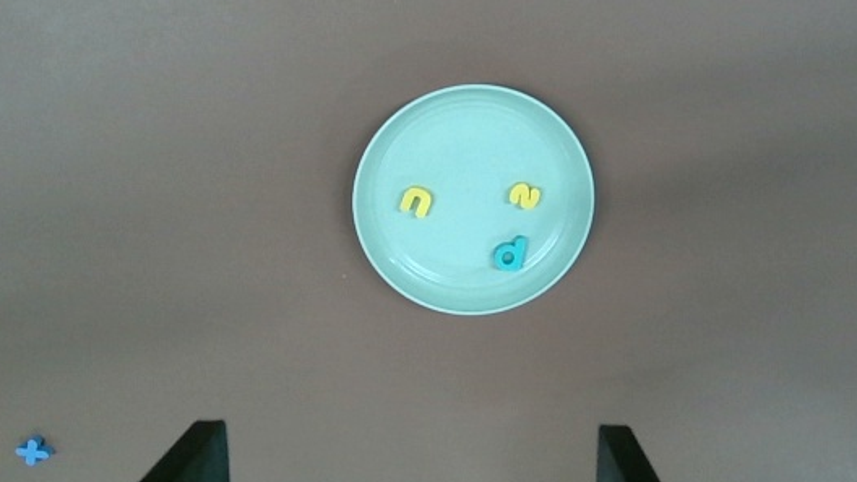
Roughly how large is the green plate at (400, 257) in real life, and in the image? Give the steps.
Physical size ≈ 19.9 cm
Edge pixels: (353, 199), (594, 199)
Size in pixels = 594 - 353 = 241 px
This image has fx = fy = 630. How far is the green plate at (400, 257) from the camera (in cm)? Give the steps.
Depth = focal length · physical size / size in pixels = 630 · 19.9 / 241 = 52.0 cm
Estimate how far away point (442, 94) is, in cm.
49.1
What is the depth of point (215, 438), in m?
0.142
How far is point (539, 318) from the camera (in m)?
0.577
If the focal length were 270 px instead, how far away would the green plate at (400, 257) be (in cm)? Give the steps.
Depth = focal length · physical size / size in pixels = 270 · 19.9 / 241 = 22.3 cm
